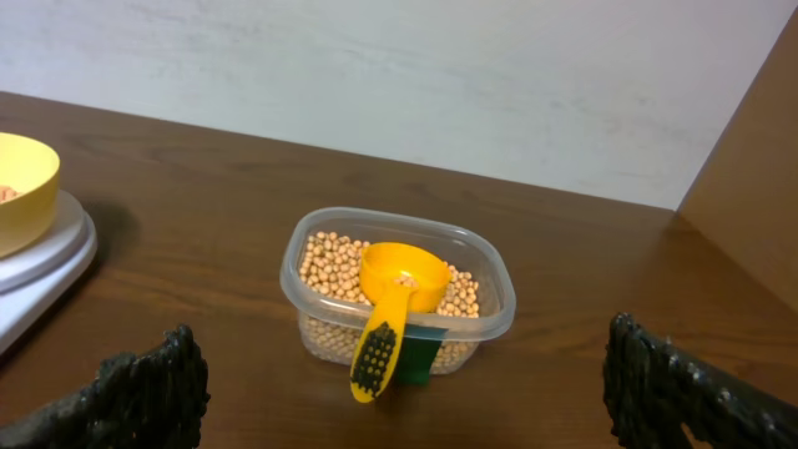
The gap between the jaw tips and the scoop at (394, 262) is about 0.22 metres.
Comparing the scale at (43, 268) with the bowl at (29, 157), the fingertips are nearer to the scale.
